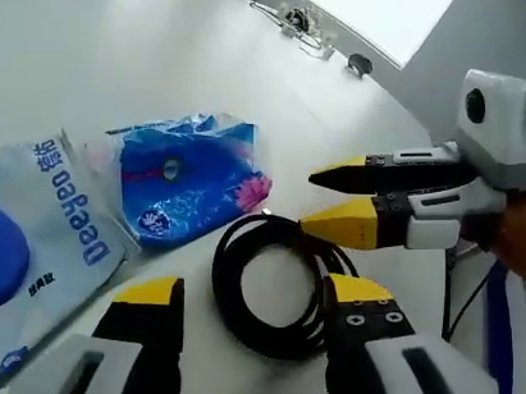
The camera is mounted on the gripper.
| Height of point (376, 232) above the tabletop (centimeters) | 8 |
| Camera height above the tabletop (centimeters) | 16 |
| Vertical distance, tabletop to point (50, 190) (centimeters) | 2 |
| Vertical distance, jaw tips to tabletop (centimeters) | 5 |
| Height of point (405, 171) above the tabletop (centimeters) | 10 |
